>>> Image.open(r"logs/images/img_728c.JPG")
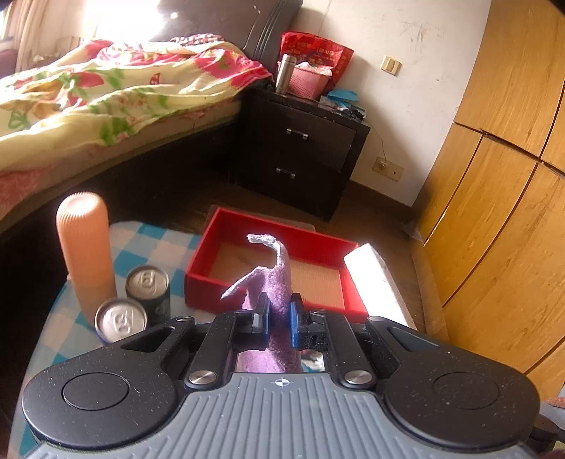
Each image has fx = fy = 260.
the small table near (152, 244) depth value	0.445 meters
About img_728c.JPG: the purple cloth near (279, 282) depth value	0.124 meters
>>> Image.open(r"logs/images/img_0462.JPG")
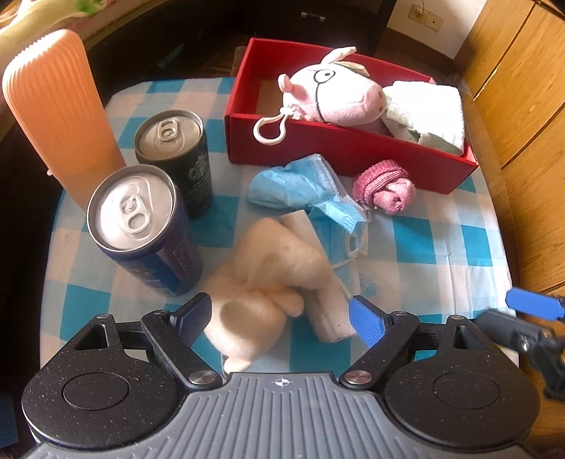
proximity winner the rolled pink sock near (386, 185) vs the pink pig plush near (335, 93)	the pink pig plush
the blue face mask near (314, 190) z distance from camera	0.242 meters
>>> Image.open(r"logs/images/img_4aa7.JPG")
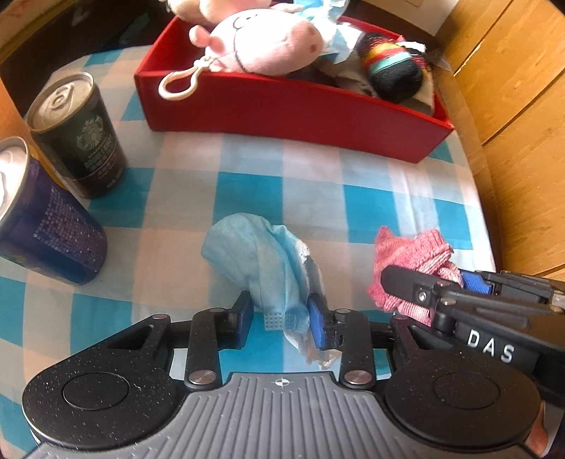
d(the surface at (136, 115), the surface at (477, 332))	0.299 meters
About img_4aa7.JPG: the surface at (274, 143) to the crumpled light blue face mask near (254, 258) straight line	0.132 meters
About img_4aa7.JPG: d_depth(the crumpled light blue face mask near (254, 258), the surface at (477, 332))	0.072 meters
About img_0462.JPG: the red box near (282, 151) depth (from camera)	0.253 meters
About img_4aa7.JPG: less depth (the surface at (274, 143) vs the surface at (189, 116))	the surface at (189, 116)
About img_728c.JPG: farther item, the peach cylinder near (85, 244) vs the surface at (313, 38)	the surface at (313, 38)
